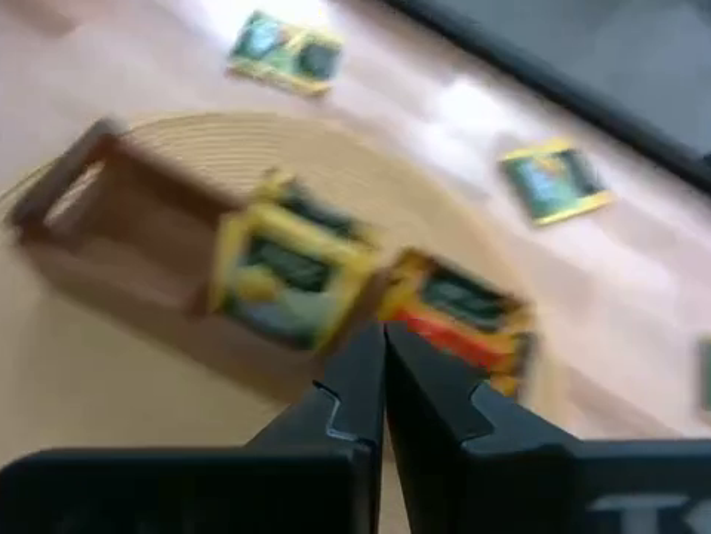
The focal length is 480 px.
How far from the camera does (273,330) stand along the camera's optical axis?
242 millimetres

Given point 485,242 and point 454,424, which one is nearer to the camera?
point 454,424

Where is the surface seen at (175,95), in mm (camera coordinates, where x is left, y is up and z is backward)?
(125, 119, -331)

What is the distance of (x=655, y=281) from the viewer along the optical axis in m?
0.359

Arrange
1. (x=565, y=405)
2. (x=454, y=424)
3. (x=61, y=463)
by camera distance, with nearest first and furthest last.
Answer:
(x=61, y=463) → (x=454, y=424) → (x=565, y=405)

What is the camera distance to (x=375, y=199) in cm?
33.1

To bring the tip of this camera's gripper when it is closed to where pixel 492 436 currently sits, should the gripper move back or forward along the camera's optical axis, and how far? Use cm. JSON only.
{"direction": "back", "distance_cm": 5.0}

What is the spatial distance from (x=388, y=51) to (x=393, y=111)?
66mm

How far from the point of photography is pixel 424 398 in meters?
0.073

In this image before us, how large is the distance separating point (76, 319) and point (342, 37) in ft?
0.958

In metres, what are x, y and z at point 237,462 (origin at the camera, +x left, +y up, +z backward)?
(0.008, -0.013, -0.033)

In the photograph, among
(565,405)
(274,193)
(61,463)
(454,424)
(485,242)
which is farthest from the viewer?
(485,242)

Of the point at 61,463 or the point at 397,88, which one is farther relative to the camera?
the point at 397,88

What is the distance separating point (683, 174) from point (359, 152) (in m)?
0.283

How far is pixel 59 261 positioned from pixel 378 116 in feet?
0.781

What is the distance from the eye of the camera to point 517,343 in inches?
8.49

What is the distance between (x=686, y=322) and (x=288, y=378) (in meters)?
0.290

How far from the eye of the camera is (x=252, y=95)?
0.346 m

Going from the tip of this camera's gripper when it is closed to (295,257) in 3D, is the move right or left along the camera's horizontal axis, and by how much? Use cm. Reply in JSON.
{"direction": "left", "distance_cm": 3.7}

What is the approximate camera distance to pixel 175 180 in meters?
0.260

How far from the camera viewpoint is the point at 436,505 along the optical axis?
72mm

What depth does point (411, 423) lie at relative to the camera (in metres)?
0.083

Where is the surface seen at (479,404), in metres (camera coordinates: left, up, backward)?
(-0.017, -0.019, -0.068)

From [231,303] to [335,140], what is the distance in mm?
159

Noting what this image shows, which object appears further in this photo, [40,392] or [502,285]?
[502,285]

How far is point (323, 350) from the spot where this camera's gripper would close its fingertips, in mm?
140

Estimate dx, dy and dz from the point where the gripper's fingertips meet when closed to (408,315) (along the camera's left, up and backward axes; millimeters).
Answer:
(-14, -3, -100)
